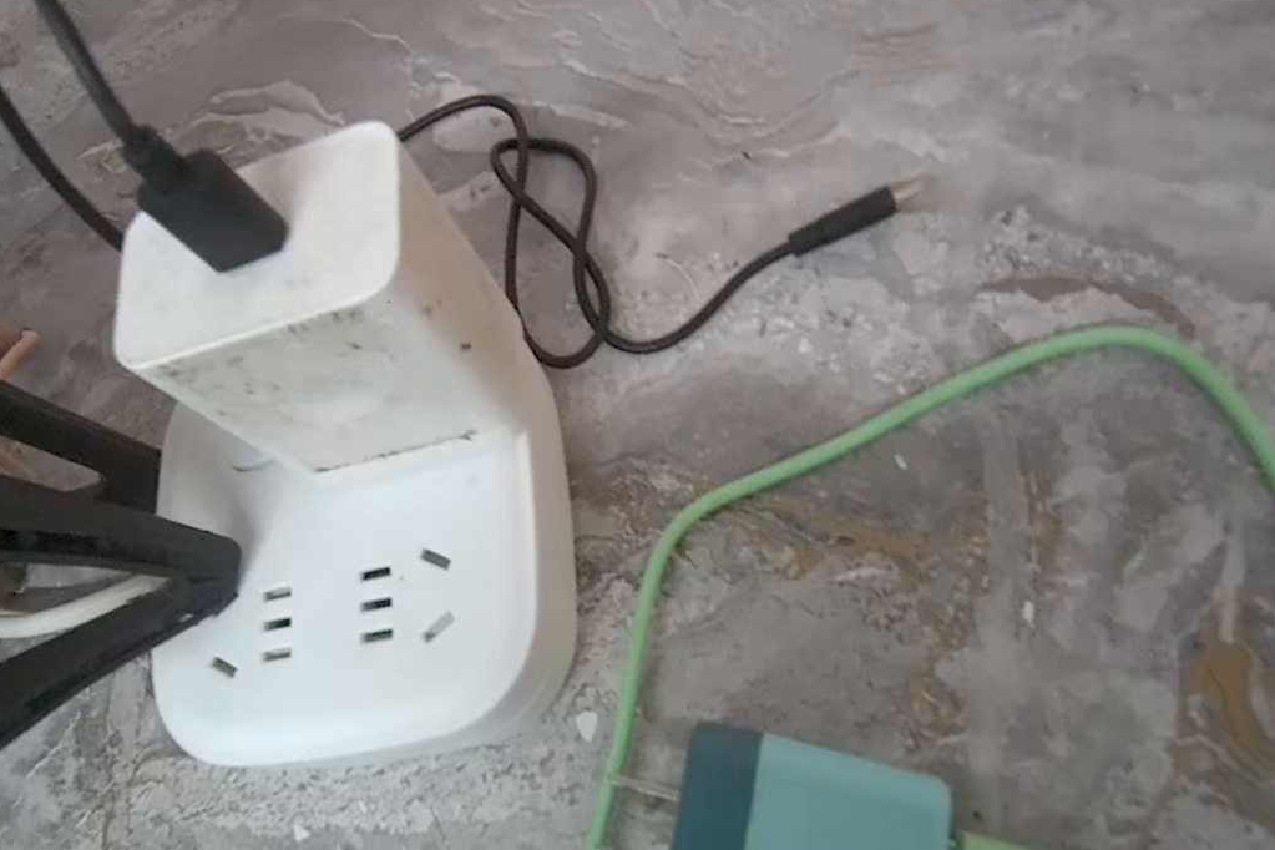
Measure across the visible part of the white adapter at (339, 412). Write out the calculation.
Physical size ≈ 10.8 cm
Edges: (308, 142), (380, 756)
Size in the image = √((380 − 308)² + (756 − 142)²) = 618 px
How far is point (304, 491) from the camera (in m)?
0.192
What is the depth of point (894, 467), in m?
0.179
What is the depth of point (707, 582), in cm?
18.6
